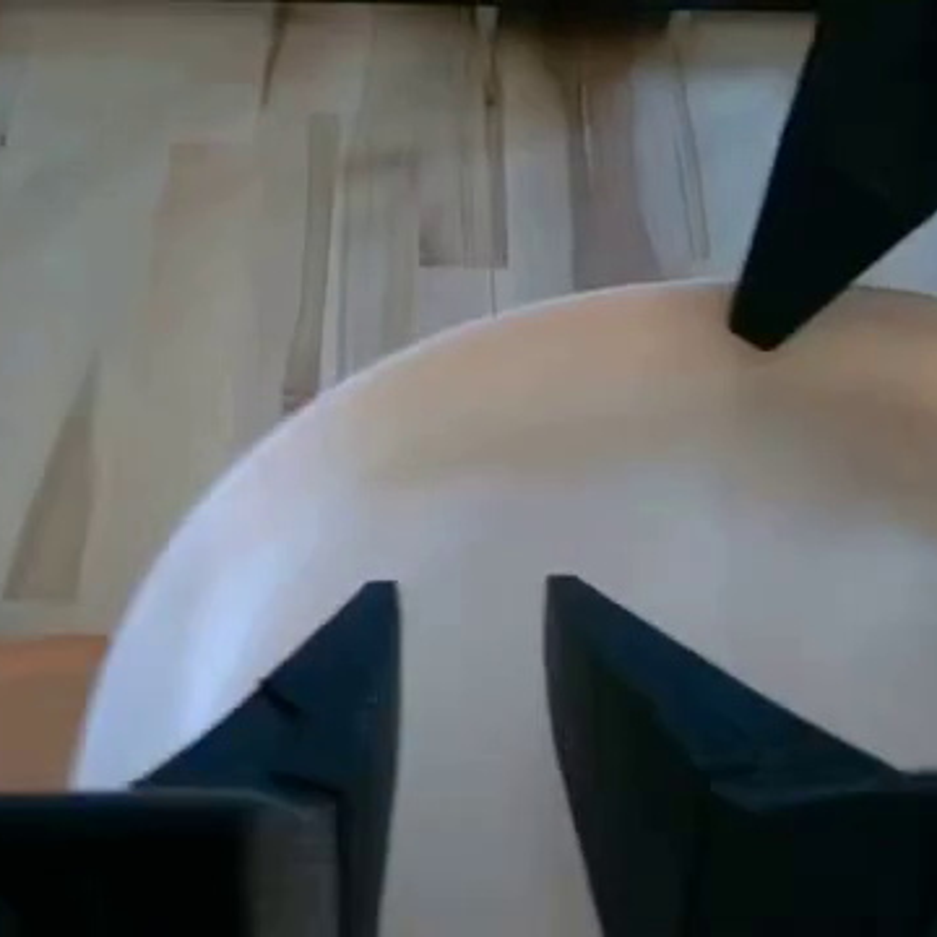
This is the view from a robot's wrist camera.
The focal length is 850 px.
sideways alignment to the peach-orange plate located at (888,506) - 9.9 centimetres to the right.
